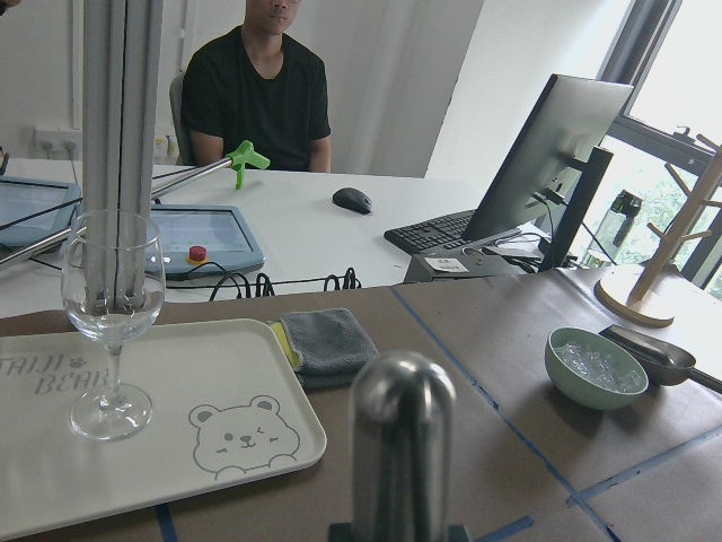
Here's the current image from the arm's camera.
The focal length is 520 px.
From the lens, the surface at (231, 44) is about 156.4 cm away.
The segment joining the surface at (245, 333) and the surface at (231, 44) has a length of 122.1 cm.
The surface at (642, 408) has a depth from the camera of 72.3 cm.
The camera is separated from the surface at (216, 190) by 120.5 cm.
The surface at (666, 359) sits 79.2 cm from the camera.
